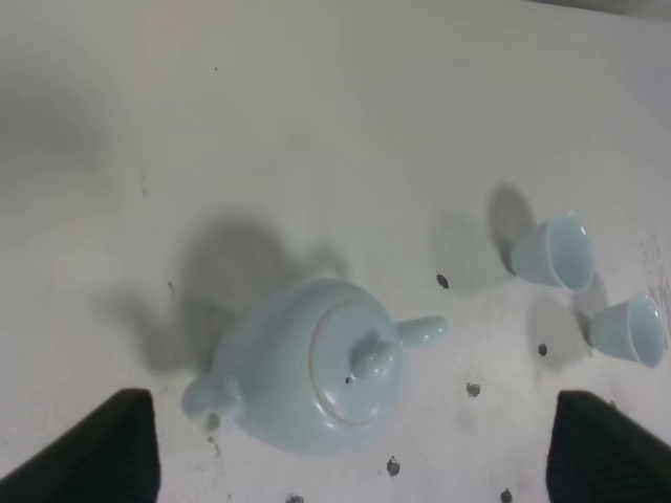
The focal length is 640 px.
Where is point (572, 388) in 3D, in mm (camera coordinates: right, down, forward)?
(176, 104, 478)

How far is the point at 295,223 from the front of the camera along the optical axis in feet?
1.11

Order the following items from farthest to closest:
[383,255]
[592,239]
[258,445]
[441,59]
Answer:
[592,239]
[441,59]
[383,255]
[258,445]

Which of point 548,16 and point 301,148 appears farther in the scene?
point 548,16

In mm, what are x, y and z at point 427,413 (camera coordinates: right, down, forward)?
(53, 96, 375)

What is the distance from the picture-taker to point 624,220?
0.59m

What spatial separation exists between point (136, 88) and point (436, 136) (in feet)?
0.69

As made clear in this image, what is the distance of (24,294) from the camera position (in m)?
0.25

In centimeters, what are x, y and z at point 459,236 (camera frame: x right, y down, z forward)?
(8.3, -0.8, 42.6)

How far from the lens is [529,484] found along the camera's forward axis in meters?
0.42

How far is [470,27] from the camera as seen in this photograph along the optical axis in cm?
48.1

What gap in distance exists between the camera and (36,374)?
245 millimetres

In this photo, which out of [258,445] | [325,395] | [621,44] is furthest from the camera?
[621,44]

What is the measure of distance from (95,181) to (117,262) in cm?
3.6

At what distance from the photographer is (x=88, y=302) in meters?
0.26

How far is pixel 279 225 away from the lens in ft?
1.09

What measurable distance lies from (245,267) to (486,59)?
0.28 metres

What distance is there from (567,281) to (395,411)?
15.9 cm

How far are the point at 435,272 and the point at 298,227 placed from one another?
0.354 feet

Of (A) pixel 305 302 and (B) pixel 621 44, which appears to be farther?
(B) pixel 621 44

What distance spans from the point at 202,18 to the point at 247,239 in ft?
0.38

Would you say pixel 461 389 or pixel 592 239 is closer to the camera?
pixel 461 389

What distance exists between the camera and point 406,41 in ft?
1.40
